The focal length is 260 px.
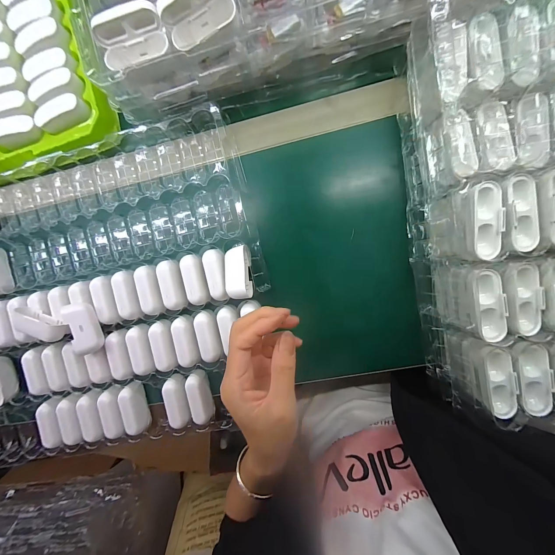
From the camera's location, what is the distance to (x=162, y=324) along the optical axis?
325 mm

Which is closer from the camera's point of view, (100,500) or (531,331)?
(531,331)

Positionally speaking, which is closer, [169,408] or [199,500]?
[169,408]

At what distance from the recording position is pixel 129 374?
331 mm

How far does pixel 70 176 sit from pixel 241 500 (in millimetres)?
472

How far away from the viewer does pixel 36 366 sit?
34.5 cm

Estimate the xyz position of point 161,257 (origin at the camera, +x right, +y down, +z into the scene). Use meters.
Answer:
(-0.145, -0.025, 0.320)

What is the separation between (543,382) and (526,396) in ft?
0.065

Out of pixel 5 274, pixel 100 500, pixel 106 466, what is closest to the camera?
pixel 5 274

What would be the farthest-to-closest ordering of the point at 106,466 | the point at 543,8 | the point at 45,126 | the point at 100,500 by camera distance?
the point at 106,466 → the point at 100,500 → the point at 45,126 → the point at 543,8

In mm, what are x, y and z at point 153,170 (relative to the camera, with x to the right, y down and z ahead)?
(-160, -138, 332)

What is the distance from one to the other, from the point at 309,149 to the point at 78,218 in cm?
32.1

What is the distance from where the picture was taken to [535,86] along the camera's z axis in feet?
0.754

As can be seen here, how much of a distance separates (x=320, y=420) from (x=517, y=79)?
0.439 m

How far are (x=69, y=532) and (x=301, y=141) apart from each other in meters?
0.968

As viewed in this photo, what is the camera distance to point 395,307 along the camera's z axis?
0.325 metres

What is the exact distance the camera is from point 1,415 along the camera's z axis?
0.381 m

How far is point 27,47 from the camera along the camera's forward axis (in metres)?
0.314

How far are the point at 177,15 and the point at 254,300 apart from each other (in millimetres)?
292

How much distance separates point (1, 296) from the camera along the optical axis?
0.345 m

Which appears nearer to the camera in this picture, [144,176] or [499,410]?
[499,410]

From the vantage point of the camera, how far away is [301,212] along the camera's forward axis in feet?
1.093

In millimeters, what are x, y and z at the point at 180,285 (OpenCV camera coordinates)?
(-120, 10, 319)
